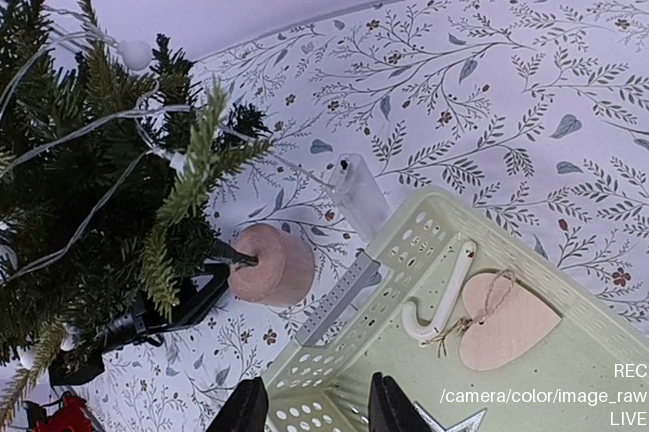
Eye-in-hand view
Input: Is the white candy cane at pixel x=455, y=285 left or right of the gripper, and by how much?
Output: 4.4 in to the right
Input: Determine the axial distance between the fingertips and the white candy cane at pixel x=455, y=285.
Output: Around 6.0 in
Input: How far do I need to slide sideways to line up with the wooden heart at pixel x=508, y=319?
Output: 5.7 in to the right
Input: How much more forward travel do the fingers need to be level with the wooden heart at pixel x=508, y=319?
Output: Around 4.5 in
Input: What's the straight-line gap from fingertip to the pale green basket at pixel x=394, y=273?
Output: Around 7.1 in
